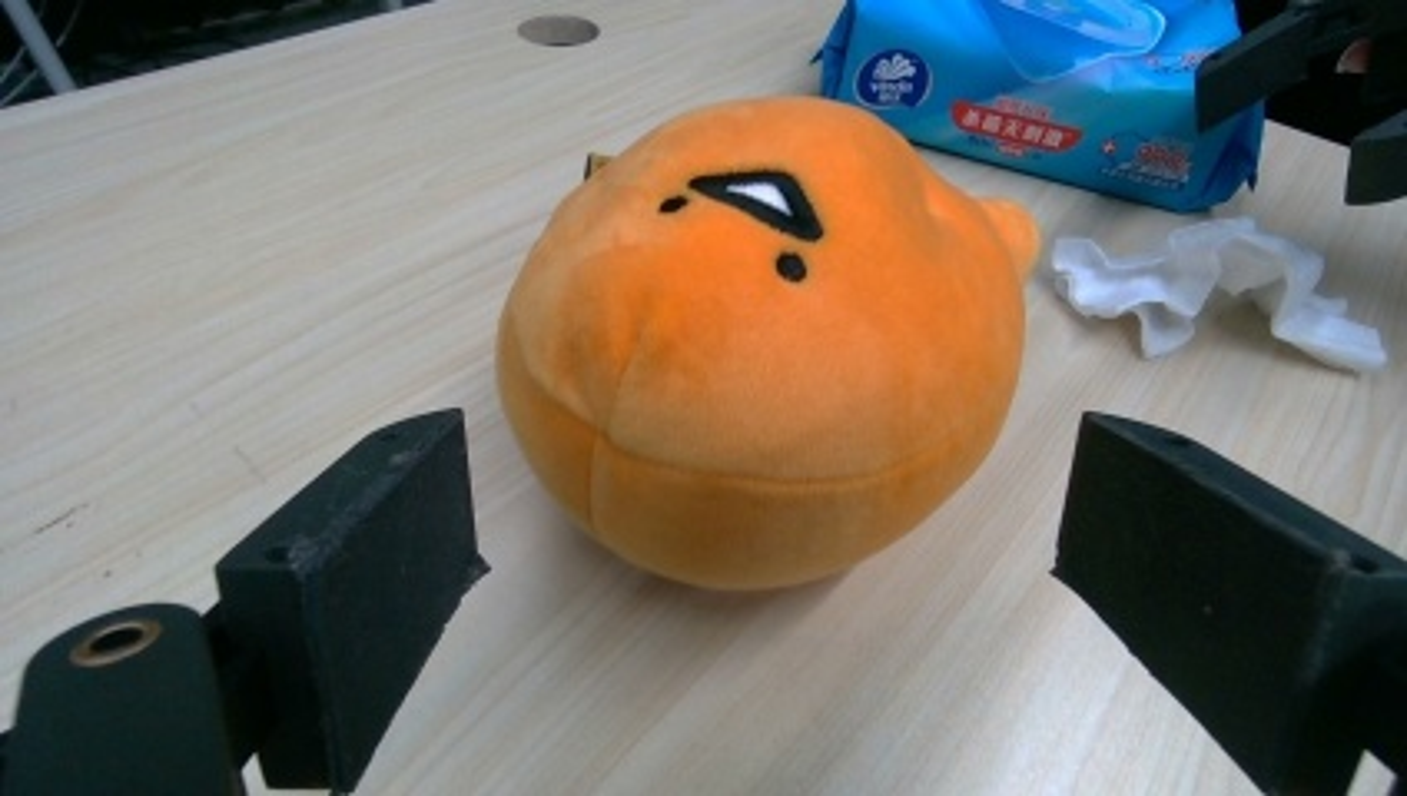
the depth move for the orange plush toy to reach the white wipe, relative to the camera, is farther
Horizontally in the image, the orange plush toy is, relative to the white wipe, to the left.
